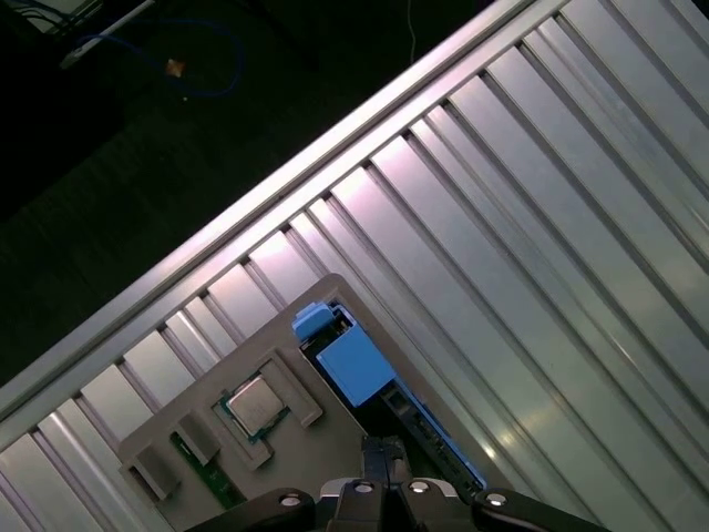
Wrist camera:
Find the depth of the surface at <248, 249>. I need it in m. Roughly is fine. ~0.33 metres
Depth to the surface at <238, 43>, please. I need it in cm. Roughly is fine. ~117 centimetres
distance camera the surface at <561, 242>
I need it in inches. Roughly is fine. ~13 inches
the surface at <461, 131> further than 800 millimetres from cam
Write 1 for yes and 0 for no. 0
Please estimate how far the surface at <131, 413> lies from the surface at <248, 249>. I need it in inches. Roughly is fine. ~6 inches
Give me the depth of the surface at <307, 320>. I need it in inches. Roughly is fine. ~7 inches
